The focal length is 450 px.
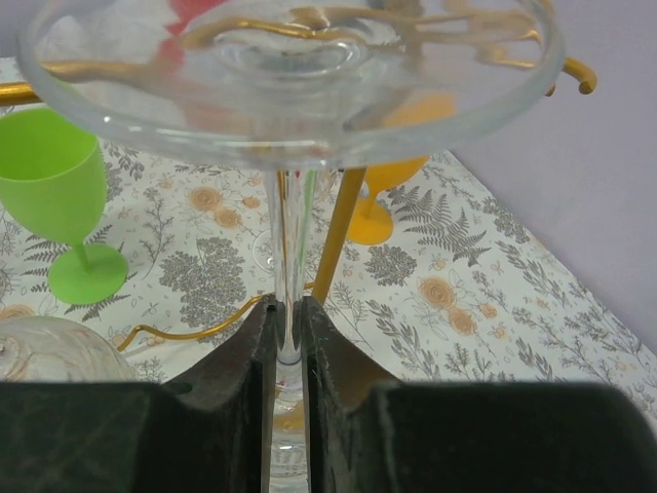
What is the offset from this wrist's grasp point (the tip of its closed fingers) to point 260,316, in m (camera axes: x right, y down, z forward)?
(-0.005, -0.001, -0.031)

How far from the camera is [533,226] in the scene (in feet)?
1.96

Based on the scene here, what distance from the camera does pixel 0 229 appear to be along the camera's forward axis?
439 millimetres

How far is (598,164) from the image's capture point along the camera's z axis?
1.649 ft

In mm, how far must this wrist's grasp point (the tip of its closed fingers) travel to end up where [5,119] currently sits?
306

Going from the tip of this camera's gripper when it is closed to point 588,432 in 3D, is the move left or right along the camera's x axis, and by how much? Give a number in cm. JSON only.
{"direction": "right", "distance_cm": 3.2}

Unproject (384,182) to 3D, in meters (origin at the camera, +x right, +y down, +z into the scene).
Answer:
(0.057, -0.067, 0.469)

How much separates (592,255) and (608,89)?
185 mm

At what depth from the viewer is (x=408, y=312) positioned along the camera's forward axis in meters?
0.48

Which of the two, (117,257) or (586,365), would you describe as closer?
(117,257)

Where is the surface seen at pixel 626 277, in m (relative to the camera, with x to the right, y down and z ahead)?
(0.329, 0.035, 0.517)

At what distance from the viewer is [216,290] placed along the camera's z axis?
447mm

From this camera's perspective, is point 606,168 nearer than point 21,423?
No

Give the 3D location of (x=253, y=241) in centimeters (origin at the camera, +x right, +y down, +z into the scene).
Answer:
(-8.6, -0.5, 49.6)

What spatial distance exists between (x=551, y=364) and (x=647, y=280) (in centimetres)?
14.1

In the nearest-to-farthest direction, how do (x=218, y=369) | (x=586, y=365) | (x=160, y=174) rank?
(x=218, y=369)
(x=586, y=365)
(x=160, y=174)

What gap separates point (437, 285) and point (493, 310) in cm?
6.5

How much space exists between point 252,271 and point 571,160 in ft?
1.26

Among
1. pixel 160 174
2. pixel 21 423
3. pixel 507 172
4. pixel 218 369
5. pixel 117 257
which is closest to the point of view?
pixel 21 423

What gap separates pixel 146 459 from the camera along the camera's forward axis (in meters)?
0.03

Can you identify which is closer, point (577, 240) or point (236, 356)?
point (236, 356)

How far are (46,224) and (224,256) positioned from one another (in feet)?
0.62

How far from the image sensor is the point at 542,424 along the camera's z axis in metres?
0.03

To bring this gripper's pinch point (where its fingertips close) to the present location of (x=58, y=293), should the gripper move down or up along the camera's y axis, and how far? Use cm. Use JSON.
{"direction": "down", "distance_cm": 2.5}

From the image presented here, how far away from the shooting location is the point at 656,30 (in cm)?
42.4

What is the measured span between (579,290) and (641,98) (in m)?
0.22

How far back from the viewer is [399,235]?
1.790 ft
